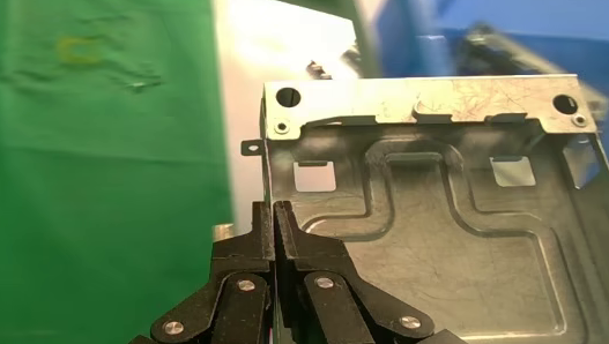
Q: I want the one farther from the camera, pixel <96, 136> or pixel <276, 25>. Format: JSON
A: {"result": "pixel <276, 25>"}
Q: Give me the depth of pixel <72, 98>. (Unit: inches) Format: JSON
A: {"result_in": 20.1}
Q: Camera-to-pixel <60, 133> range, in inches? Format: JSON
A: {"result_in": 19.2}
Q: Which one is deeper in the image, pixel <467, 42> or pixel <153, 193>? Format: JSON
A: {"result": "pixel <153, 193>"}
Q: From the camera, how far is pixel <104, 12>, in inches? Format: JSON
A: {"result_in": 22.7}
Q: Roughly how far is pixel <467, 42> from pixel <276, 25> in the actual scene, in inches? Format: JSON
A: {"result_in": 18.2}
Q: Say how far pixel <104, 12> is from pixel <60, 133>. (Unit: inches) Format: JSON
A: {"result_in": 6.8}
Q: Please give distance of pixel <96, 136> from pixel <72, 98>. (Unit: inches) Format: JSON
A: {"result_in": 1.9}
